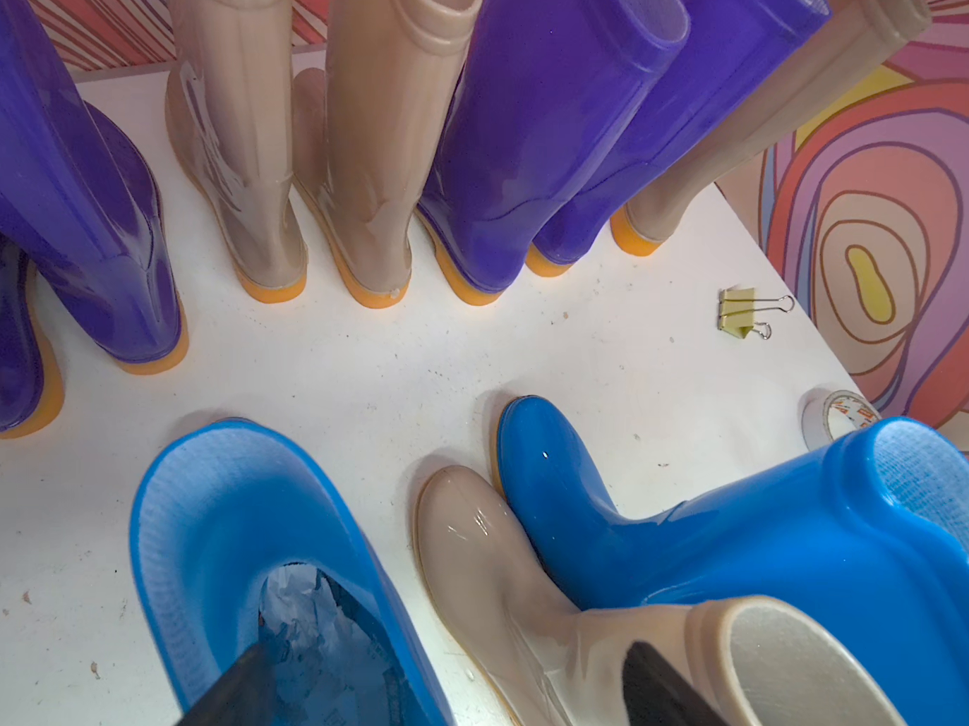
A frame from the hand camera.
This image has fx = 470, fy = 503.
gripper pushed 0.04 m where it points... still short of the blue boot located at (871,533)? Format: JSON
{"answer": true}

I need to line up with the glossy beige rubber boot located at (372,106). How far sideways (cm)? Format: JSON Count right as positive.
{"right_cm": -4.2}

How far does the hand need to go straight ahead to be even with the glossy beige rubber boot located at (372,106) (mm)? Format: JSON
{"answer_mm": 241}

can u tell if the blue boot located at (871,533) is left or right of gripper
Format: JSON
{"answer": "right"}

